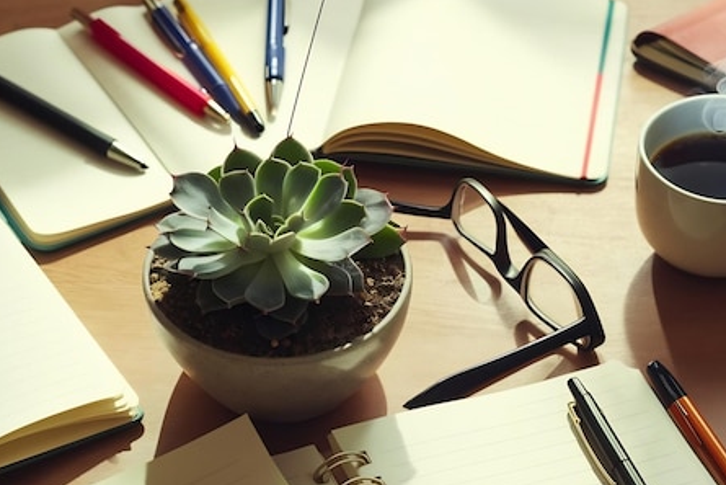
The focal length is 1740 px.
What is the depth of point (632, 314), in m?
0.923
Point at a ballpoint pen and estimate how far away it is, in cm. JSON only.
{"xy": [51, 115], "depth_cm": 99.6}
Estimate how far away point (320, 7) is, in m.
1.086
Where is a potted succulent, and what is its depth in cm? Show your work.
Pixel: (278, 281)
Edge pixels: (235, 147), (314, 415)
Apparent size = √((314 − 235)² + (415 − 147)²) = 279 px
Actual size ≈ 13.0 cm
Distance = focal length × actual size ÷ apparent size = 1740 × 13.0 ÷ 279 = 81.1 cm
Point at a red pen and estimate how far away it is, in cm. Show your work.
Pixel: (152, 69)
Edge pixels: (70, 12), (229, 121)
Apparent size = √((229 − 70)² + (121 − 12)²) = 193 px
Actual size ≈ 11.4 cm
Distance = focal length × actual size ÷ apparent size = 1740 × 11.4 ÷ 193 = 102.8 cm
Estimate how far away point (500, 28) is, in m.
1.066
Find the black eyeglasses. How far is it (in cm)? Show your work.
Pixel: (524, 280)
Edge pixels: (478, 182), (535, 360)
Apparent size = √((535 − 478)² + (360 − 182)²) = 187 px
Actual size ≈ 10.0 cm
Distance = focal length × actual size ÷ apparent size = 1740 × 10.0 ÷ 187 = 93.0 cm
